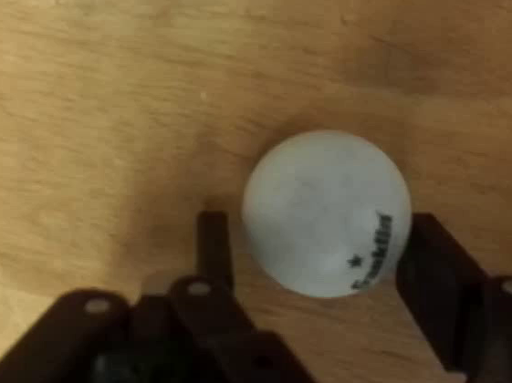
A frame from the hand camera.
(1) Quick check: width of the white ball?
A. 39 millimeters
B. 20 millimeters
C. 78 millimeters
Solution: A
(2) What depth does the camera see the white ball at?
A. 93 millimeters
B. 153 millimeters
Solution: B
